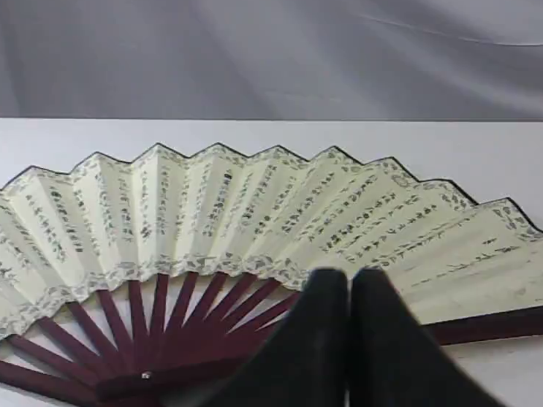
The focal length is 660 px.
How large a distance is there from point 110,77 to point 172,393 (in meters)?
0.964

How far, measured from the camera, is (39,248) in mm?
511

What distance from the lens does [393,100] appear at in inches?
48.47

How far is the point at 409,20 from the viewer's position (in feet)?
3.726

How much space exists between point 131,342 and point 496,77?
96.4cm

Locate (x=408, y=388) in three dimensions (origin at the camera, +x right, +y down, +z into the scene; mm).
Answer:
(16, 21, 76)

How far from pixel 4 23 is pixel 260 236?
87.7cm

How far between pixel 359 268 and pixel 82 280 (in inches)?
7.37

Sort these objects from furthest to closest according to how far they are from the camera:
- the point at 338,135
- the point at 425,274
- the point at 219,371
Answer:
the point at 338,135
the point at 425,274
the point at 219,371

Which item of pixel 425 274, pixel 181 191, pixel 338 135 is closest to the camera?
pixel 425 274

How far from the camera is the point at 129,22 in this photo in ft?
3.855

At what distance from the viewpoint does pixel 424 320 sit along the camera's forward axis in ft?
1.367

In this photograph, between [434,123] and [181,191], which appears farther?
[434,123]

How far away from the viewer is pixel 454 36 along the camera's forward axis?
1144mm

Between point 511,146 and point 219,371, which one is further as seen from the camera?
point 511,146

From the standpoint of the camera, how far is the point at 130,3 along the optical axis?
1.155 m

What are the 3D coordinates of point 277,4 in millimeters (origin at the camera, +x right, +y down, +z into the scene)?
(9, -343, 1140)

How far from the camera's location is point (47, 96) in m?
1.267

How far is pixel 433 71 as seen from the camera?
1187mm

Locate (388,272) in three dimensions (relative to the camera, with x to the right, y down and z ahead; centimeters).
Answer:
(8.1, 4.8, 45.9)

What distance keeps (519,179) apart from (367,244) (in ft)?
0.554

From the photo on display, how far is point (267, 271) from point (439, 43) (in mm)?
822

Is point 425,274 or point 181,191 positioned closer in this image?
point 425,274
